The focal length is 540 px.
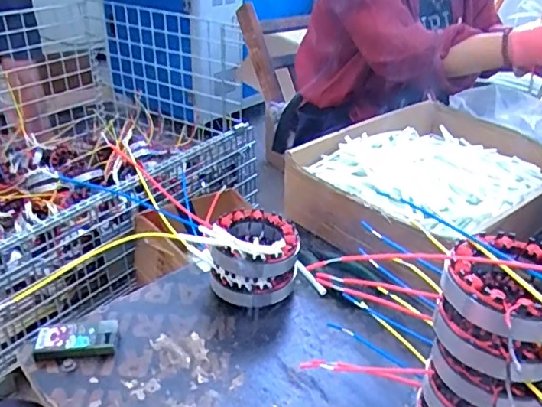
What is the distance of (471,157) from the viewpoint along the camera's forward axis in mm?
726

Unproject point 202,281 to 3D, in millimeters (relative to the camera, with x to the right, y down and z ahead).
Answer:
(-72, 81, 569)

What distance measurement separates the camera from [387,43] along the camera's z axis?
2.835 ft

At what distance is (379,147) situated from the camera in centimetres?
68.3

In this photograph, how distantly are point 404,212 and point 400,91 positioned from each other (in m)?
0.435

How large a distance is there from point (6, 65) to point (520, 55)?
1.506 m

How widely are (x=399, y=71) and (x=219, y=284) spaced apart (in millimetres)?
535

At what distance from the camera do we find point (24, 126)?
1.614 metres

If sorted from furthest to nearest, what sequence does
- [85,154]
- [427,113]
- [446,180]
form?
[85,154] → [427,113] → [446,180]

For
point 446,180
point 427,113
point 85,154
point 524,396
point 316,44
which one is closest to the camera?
point 524,396

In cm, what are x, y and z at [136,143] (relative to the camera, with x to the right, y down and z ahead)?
(-39.6, -17.7, 161.4)

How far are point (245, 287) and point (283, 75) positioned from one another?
851 mm

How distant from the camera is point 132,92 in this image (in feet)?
5.550

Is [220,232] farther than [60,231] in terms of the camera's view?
No

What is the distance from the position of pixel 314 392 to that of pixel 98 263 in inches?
31.50

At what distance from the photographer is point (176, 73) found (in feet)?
5.059

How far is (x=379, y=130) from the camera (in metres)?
0.727

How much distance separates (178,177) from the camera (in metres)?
1.337

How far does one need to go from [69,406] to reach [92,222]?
0.735 metres

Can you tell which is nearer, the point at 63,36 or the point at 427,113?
the point at 427,113

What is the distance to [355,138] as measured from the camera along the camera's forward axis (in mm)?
681

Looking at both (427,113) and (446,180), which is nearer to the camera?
(446,180)

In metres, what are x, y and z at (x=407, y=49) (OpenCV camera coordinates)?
(0.220, -0.249, 0.860)
